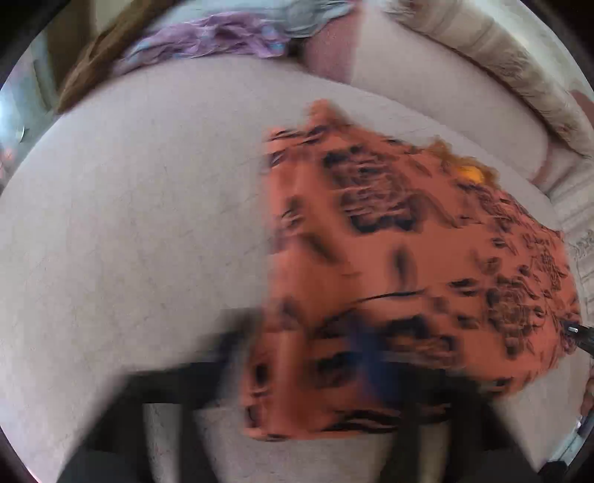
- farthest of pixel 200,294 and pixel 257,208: pixel 257,208
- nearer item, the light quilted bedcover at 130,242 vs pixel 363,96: the light quilted bedcover at 130,242
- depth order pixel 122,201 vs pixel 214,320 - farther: pixel 122,201
